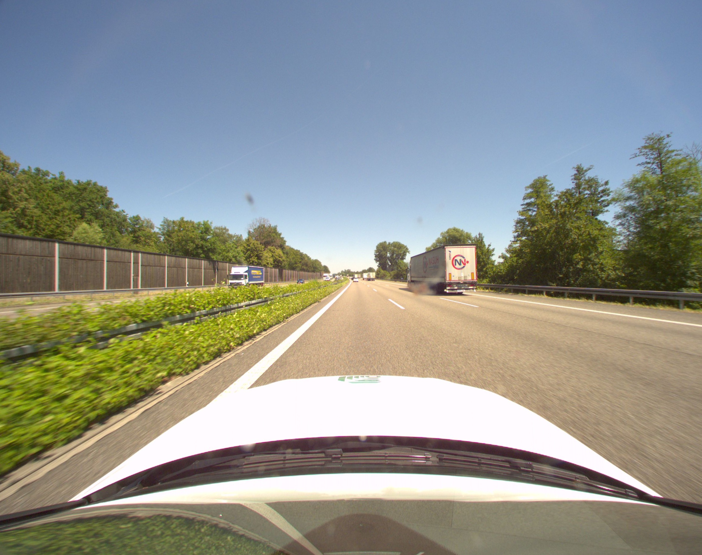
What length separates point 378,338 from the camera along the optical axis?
6.61 m

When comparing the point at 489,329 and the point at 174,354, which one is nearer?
the point at 174,354

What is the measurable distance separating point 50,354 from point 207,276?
44.2 metres

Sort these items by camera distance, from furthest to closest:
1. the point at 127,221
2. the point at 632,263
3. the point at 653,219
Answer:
the point at 127,221 > the point at 632,263 > the point at 653,219

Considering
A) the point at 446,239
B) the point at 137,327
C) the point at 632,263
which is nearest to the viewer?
the point at 137,327

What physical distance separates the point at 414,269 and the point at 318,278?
12.3 m

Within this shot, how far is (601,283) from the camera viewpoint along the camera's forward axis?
18294mm

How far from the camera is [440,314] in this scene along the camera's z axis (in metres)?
10.8

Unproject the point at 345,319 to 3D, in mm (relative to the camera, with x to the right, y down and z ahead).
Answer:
(-403, 1616, 9937)

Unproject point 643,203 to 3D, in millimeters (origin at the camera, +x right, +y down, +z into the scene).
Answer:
(16056, -3967, 14690)

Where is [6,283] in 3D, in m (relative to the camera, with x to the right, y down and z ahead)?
(-24.39, 0.55, 18.30)

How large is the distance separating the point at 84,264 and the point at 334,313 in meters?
26.5

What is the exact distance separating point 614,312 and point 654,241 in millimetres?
8425

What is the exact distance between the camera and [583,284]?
18783 millimetres

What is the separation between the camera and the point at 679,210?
47.6 ft

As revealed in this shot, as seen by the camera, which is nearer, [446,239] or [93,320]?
[93,320]

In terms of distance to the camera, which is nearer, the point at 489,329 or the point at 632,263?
the point at 489,329

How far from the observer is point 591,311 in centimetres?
1075

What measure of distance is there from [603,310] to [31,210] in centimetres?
5459

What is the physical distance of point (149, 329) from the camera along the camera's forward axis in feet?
17.3

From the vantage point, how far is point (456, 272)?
19873 mm

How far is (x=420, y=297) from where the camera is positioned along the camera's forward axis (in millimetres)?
19364

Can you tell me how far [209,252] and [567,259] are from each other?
45919 millimetres
